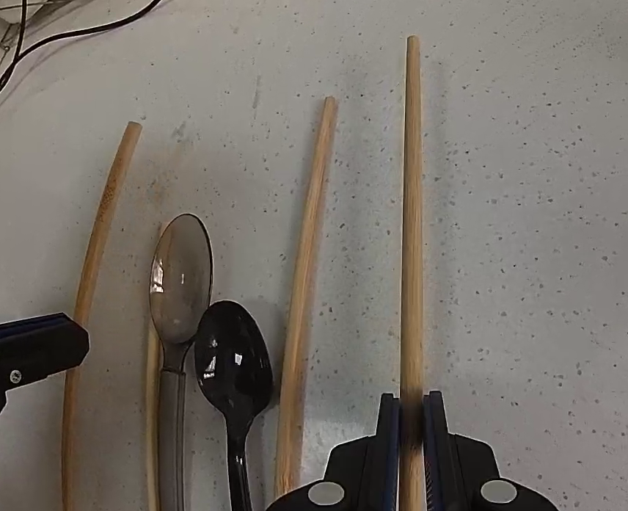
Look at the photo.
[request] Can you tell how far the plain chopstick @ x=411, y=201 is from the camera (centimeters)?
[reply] 15.7 cm
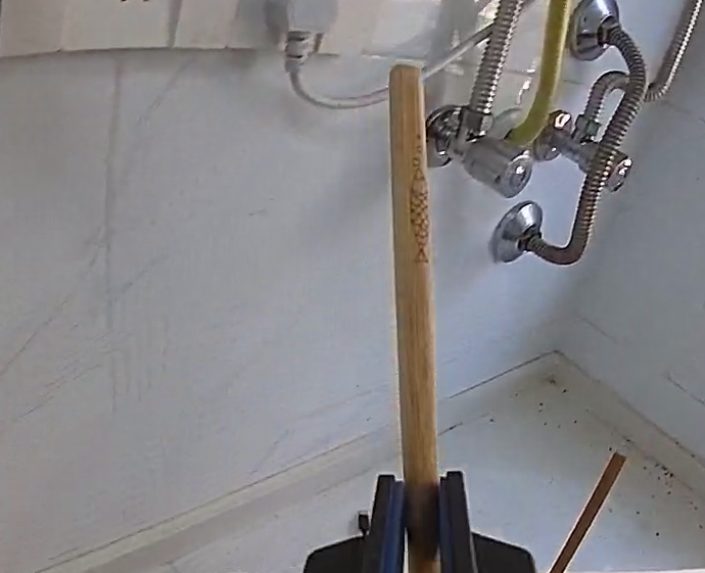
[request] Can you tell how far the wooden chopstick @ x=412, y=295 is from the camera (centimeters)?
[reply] 12.0 cm
